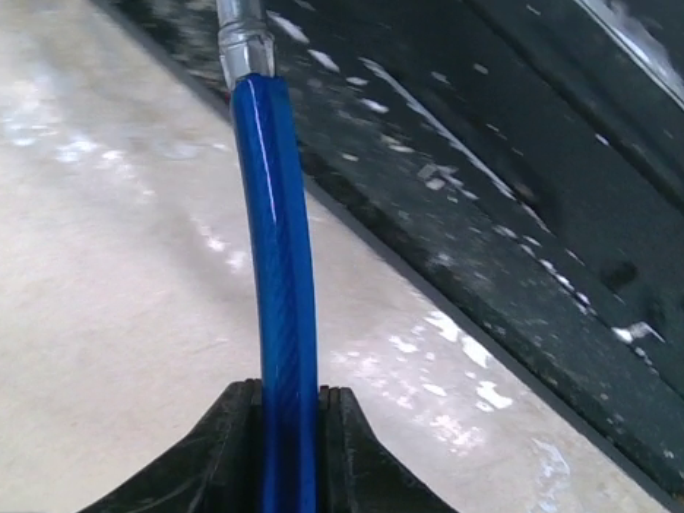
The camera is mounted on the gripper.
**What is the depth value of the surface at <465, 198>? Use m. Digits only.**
0.204

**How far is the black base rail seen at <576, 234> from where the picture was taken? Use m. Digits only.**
0.201

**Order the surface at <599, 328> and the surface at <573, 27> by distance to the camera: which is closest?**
surface at <573, 27>

